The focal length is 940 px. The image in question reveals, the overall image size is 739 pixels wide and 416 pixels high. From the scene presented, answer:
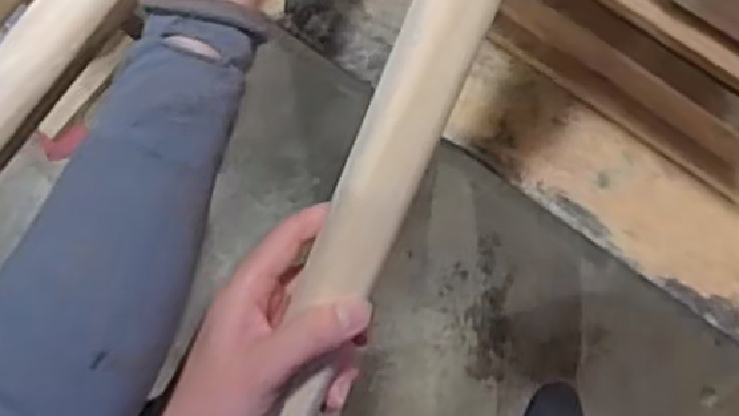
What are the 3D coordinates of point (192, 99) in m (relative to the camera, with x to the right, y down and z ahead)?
(-0.077, -0.049, 0.420)

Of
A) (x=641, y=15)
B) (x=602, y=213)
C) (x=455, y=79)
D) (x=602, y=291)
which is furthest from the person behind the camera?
(x=602, y=291)

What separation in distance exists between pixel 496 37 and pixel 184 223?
0.337 meters

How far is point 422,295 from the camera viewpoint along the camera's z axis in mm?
1397

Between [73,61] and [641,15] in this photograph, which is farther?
[641,15]

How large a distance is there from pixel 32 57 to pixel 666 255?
0.427 metres

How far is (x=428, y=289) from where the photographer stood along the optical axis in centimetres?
139.8

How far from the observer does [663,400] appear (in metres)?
1.337

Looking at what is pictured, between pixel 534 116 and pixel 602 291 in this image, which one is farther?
pixel 602 291

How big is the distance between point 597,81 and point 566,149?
0.183ft

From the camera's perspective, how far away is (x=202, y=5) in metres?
0.426

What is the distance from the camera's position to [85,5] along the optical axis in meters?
0.446

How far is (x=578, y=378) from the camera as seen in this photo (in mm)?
1373

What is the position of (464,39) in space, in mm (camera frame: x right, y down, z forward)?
(42, -73, 400)

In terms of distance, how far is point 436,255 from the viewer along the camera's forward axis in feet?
4.603

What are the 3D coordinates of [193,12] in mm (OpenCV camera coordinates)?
(-78, -88, 426)

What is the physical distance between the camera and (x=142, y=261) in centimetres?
41.0

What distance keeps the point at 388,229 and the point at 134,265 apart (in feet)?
0.356

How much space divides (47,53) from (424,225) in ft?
3.284

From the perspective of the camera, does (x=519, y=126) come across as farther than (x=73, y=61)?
Yes

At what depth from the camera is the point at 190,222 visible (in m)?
0.427

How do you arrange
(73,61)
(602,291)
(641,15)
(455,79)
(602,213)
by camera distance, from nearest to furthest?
(455,79)
(73,61)
(641,15)
(602,213)
(602,291)

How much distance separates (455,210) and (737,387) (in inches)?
18.82
